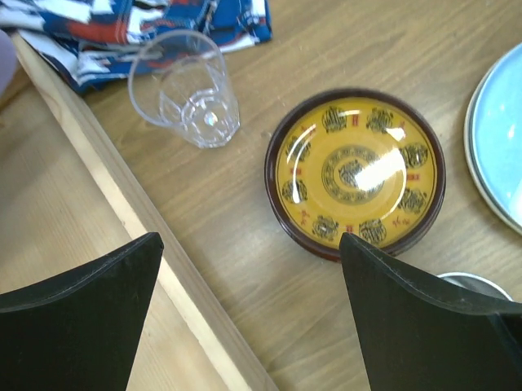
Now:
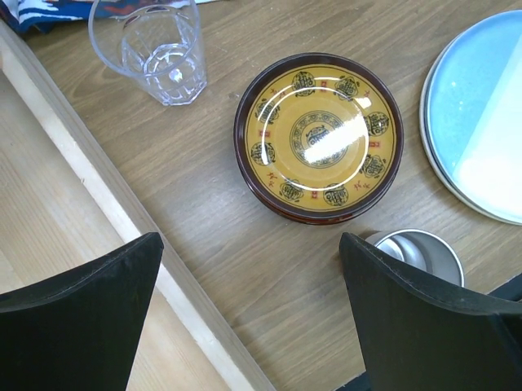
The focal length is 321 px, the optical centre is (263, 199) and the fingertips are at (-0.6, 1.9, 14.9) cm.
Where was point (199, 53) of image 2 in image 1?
[230, 97]
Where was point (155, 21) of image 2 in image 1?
[190, 72]
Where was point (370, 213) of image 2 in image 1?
[414, 251]
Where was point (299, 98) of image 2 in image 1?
[330, 134]
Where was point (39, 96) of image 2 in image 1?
[89, 148]
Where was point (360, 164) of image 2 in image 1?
[399, 199]
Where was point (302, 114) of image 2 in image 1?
[333, 149]
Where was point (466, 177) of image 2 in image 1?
out of view
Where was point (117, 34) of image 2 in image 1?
[156, 87]
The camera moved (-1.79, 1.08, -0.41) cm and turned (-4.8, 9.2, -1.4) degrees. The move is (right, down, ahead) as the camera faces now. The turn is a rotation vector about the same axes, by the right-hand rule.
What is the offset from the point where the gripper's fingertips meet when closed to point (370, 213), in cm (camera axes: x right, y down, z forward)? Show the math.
In image 1: (414, 251)
Lens distortion: small
With the camera's turn undone = (414, 251) rotated by (4.8, -9.2, 1.4) degrees = (353, 224)
Disparity in x = 353 - 370 = -17 px
Pixels from centre = 353 - 263 = 90 px
Depth = (focal length × move right - pixels from centre × move ahead) / disparity = (321 × (-1.79) - 90 × (-0.41)) / (-17) = (-574.59 - (-36.9)) / (-17) = -537.69 / (-17) = 31.6 cm
Right of the camera ≈ 10.7 cm
Down from the camera ≈ 1.4 cm
From the fingertips = (right, down, depth) - fingertips = (10.7, 1.4, 31.6) - (-0.6, 1.9, 14.9) = (11.3, -0.5, 16.7) cm
Between the fingers? no
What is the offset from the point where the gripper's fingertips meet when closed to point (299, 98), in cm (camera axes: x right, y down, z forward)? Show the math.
In image 1: (330, 134)
Lens distortion: small
With the camera's turn undone = (330, 134) rotated by (4.8, -9.2, 1.4) degrees = (280, 108)
Disparity in x = 280 - 299 = -19 px
Pixels from centre = 280 - 263 = 17 px
Depth = (focal length × move right - pixels from centre × move ahead) / disparity = (321 × (-1.79) - 17 × (-0.41)) / (-19) = (-574.59 - (-6.97)) / (-19) = -567.62 / (-19) = 29.9 cm
Right of the camera = (x - centre x) × depth / focal length = (299 - 263) × 29.9 / 321 = 3.4 cm
Down from the camera = (y - centre y) × depth / focal length = (98 - 199) × 29.9 / 321 = -9.4 cm
From the fingertips = (right, down, depth) - fingertips = (3.4, -9.4, 29.9) - (-0.6, 1.9, 14.9) = (4.0, -11.3, 15.0) cm
Between the fingers? no
